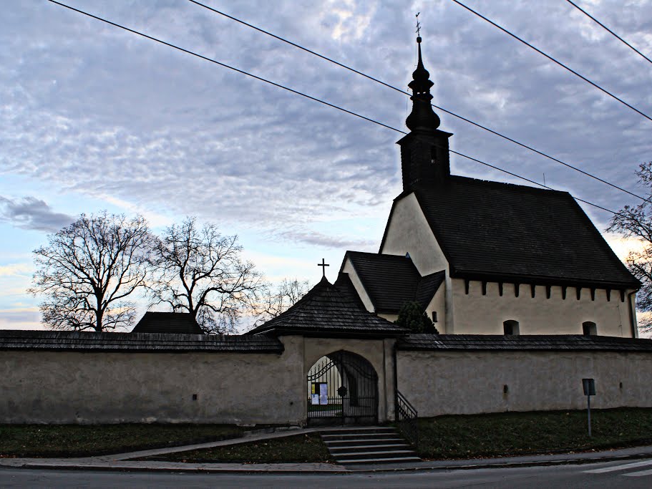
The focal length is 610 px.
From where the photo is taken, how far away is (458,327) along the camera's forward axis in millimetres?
28251

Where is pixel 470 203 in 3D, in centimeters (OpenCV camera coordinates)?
(787, -222, 3335)

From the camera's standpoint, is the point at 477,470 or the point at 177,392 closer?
the point at 477,470

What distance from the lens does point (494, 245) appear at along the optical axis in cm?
3103

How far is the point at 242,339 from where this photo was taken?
17534 millimetres

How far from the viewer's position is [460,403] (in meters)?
19.6

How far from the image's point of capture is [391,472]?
13598 mm

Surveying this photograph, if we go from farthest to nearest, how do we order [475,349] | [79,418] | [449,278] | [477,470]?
[449,278], [475,349], [79,418], [477,470]

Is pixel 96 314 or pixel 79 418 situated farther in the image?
pixel 96 314

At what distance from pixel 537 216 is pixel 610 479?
25.2 meters

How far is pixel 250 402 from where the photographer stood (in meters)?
17.2

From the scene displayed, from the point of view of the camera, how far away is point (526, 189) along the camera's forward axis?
36.7 metres

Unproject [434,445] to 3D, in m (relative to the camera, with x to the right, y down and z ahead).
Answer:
(2.86, 5.29, 16.12)

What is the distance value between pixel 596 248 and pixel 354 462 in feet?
83.3

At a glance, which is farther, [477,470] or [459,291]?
[459,291]

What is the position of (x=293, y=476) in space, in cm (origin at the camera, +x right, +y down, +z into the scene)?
(-67, 473, 1253)

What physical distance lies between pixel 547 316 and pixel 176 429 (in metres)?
21.0

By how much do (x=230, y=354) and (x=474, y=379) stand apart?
26.5ft

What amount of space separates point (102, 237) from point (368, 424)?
102 ft

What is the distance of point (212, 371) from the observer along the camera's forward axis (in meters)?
17.1

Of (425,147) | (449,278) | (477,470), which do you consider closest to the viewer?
(477,470)

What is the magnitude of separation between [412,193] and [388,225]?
11.4ft

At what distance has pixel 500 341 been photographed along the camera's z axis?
2056 centimetres
